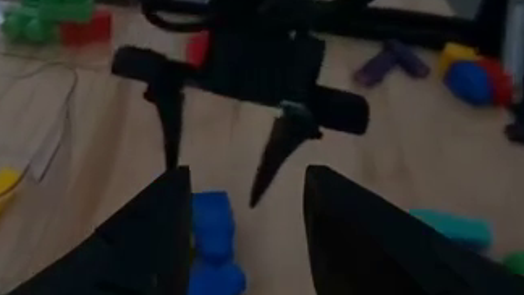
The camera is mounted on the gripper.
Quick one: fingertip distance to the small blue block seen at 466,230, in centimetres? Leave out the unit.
42.9
